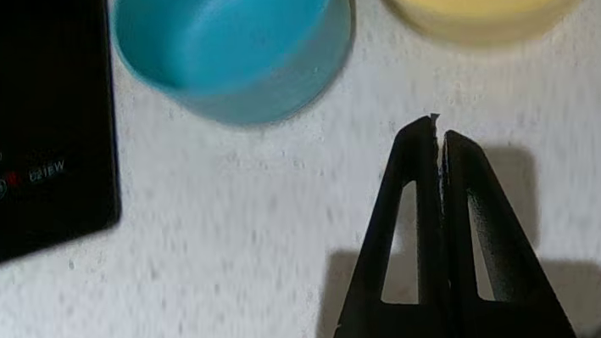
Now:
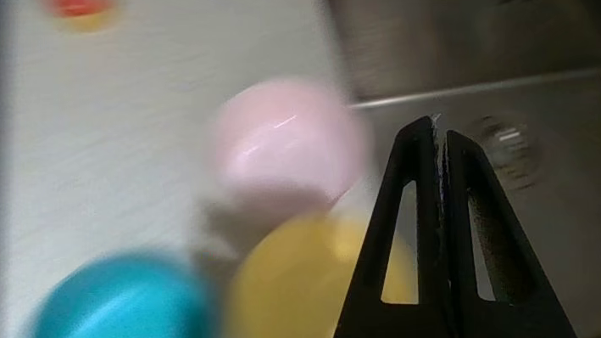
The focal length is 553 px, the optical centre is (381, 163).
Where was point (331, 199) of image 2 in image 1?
out of view
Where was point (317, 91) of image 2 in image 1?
out of view
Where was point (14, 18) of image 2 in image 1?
out of view
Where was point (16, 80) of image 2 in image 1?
out of view
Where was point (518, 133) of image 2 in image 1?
out of view
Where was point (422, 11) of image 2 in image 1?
out of view
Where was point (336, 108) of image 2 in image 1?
out of view
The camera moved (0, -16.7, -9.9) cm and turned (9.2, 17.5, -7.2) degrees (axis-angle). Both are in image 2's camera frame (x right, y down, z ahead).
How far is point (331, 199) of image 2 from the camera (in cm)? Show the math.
In image 1: out of view, so can't triangulate
Estimated depth ~ 44.5 cm
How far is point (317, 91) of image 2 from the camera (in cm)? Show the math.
In image 1: out of view, so can't triangulate
Estimated depth ~ 45.9 cm
